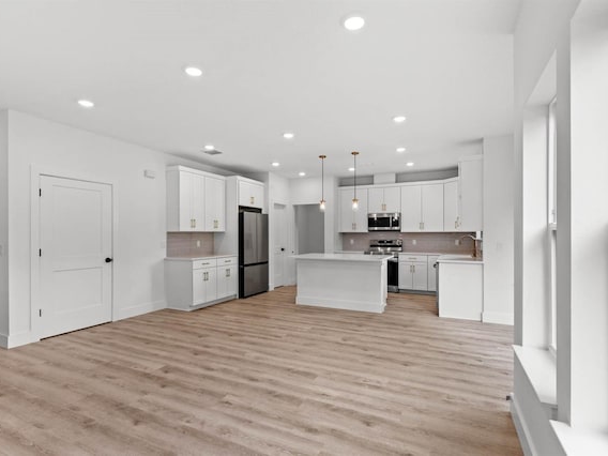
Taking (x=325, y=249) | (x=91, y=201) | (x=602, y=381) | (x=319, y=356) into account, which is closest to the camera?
(x=602, y=381)

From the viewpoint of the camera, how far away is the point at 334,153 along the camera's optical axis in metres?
6.02

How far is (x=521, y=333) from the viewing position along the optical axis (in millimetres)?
2128

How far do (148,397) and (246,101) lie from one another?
2929mm

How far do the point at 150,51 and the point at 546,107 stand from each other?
2793 millimetres

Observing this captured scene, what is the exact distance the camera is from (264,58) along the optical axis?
2.75m

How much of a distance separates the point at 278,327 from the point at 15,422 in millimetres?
2893

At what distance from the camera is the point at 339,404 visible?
2.58 m

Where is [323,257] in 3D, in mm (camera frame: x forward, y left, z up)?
(5867, -340, -507)

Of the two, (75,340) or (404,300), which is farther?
(404,300)

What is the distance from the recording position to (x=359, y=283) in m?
5.68

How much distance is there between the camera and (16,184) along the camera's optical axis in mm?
3963

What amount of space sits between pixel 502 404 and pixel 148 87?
4089 mm

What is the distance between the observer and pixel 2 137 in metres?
3.97

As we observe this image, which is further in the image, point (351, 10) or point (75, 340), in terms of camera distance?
point (75, 340)

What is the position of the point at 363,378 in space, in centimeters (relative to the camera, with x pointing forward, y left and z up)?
(303, -53, -133)

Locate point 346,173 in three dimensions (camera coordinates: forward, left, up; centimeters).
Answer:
(804, -100, 127)

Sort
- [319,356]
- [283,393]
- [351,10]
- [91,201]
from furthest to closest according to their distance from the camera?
1. [91,201]
2. [319,356]
3. [283,393]
4. [351,10]

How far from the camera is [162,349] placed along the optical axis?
12.5ft

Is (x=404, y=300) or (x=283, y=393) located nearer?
(x=283, y=393)

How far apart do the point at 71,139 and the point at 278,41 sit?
3.57 metres

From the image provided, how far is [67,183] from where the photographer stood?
451 cm

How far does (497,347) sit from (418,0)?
3617mm
